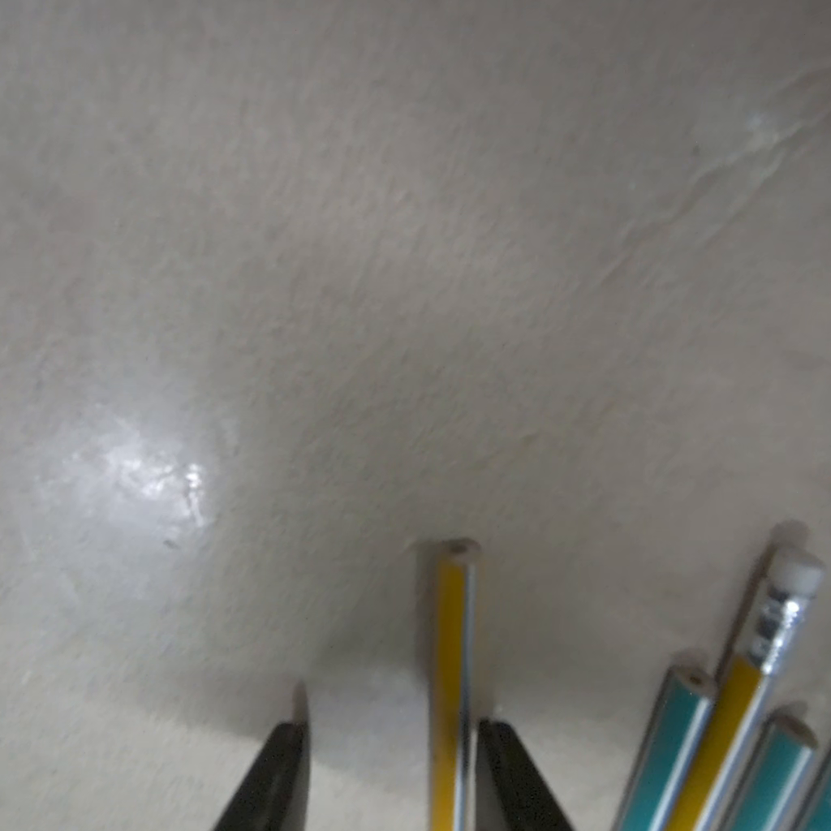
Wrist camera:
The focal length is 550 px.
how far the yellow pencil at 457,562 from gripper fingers 3.6cm
